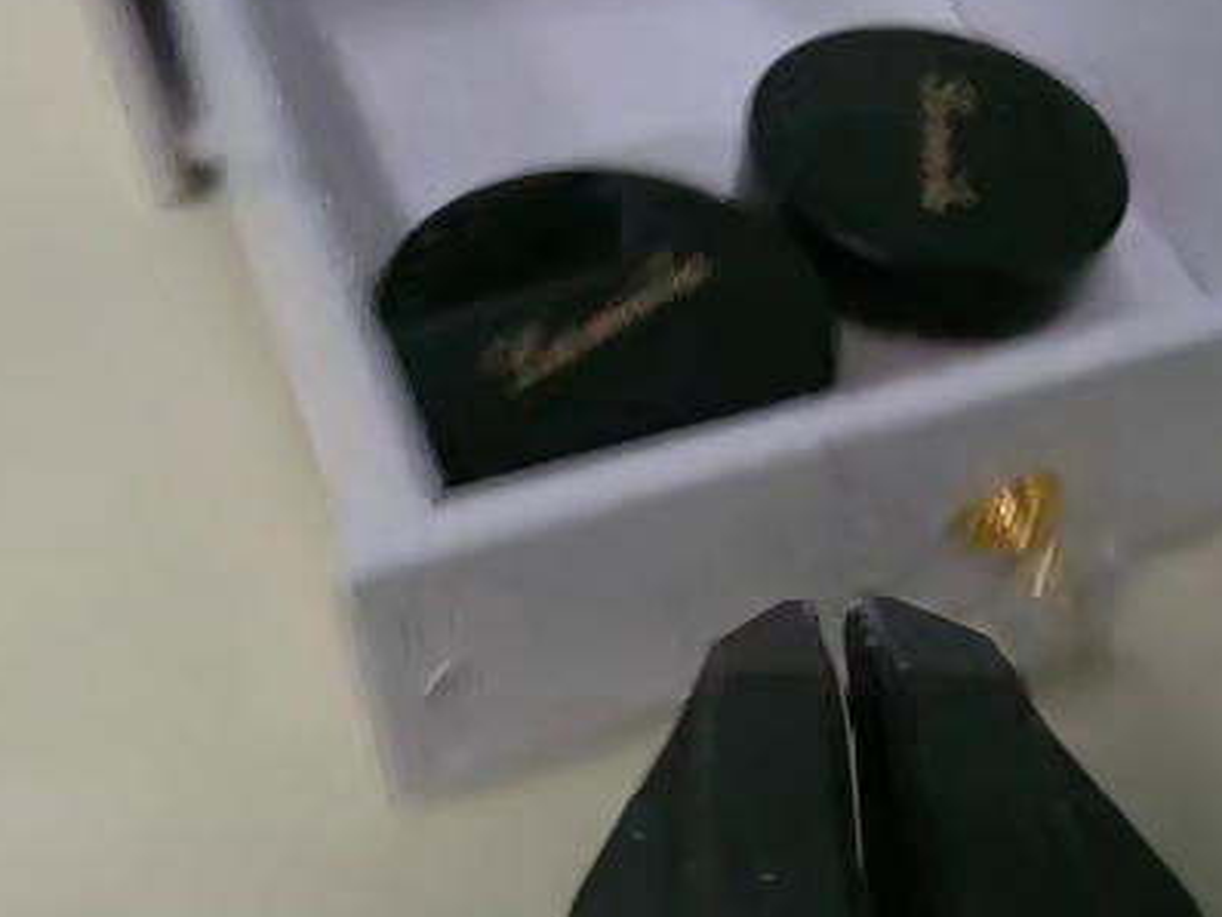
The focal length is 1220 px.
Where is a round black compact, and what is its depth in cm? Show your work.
Location: (949, 186)
Opposite edges: (746, 152), (1123, 215)
Size in pixels = √((1123 - 746)² + (215 - 152)²) = 382 px
Physical size ≈ 5.2 cm
Distance = focal length · physical size / size in pixels = 1220 · 5.2 / 382 = 16.6 cm
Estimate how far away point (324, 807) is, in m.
0.139
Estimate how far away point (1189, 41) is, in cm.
18.4
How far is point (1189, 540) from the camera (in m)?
0.174
